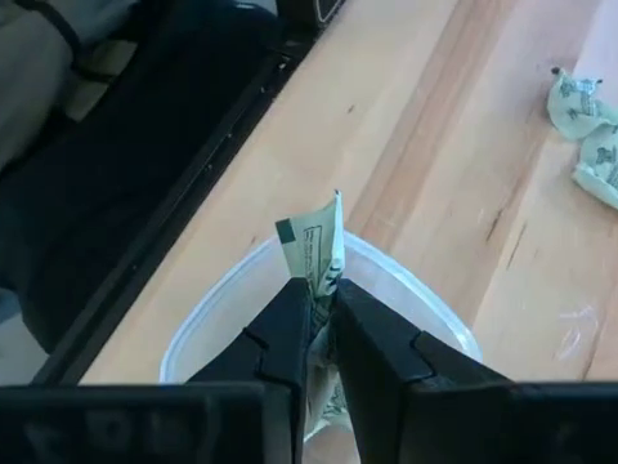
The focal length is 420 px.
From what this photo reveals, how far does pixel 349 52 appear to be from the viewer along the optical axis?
25.2 cm

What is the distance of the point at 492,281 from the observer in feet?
0.619

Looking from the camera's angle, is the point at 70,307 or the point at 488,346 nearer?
the point at 488,346

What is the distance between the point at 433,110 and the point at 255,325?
0.189 m

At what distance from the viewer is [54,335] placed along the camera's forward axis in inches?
16.22

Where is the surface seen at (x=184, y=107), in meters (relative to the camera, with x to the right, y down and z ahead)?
(-0.138, -0.137, 0.458)

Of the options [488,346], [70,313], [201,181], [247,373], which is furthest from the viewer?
[70,313]

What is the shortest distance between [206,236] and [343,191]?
7.2 centimetres

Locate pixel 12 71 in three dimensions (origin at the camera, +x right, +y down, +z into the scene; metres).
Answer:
(-0.306, -0.165, 0.415)

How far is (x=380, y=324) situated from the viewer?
0.266ft

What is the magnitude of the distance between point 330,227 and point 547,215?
0.440 feet

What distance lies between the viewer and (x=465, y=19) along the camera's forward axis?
0.834 ft

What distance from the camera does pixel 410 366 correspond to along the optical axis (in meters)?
0.066

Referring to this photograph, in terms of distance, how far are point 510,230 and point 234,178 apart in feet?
0.449

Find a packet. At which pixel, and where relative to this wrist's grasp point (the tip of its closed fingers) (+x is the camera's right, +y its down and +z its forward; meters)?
(317, 251), offset (-0.003, -0.012, 0.004)

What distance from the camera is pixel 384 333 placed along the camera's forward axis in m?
0.077

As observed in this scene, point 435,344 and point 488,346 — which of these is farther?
point 488,346

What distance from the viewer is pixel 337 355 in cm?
10.0
